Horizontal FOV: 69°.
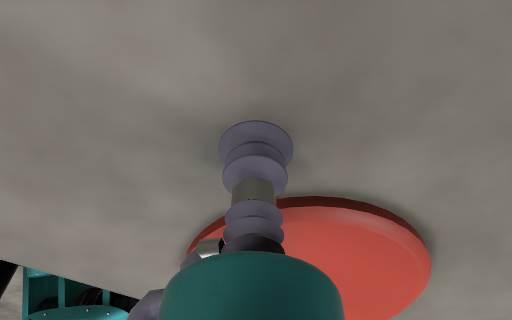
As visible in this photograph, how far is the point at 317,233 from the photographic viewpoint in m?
0.139

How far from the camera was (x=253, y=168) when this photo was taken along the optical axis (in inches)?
4.21

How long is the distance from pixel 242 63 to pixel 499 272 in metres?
0.156

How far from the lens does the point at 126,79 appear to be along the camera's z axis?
0.106 meters

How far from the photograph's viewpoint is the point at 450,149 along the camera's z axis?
0.121 metres

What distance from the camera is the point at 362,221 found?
0.445 feet

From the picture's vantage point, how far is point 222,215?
14.6cm

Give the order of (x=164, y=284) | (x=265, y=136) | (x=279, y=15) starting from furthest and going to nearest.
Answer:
(x=164, y=284) > (x=265, y=136) > (x=279, y=15)

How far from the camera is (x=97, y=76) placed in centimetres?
10.5

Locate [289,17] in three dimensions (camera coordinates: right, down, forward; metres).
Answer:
(0.008, -0.036, 0.093)

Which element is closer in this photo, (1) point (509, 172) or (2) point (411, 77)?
(2) point (411, 77)

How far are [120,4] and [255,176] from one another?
0.057 m

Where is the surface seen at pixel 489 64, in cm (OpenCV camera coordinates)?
(6.4, -2.6, 10.1)

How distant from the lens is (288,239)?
14.2 cm

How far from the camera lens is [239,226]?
0.304 ft

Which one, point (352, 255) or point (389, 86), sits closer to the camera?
point (389, 86)

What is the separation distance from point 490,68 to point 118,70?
0.103m

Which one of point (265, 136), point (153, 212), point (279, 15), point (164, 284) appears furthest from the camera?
point (164, 284)

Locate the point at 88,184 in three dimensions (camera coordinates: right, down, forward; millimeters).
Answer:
(-61, 9, 135)

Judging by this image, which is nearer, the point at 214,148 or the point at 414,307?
the point at 214,148

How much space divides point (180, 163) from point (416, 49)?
0.080 metres

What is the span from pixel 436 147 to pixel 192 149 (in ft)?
0.262

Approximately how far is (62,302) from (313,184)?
755mm
